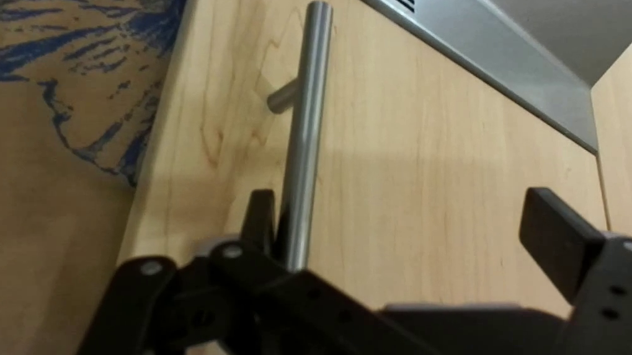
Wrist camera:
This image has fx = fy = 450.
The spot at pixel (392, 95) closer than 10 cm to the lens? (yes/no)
no
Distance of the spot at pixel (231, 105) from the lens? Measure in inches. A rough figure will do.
7 in
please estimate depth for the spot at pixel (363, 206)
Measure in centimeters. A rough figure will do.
21 cm
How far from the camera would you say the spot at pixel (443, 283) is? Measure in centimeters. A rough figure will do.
23 cm
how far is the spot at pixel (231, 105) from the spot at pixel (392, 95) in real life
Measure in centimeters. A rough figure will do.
10 cm
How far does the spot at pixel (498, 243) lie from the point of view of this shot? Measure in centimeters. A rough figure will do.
27 cm
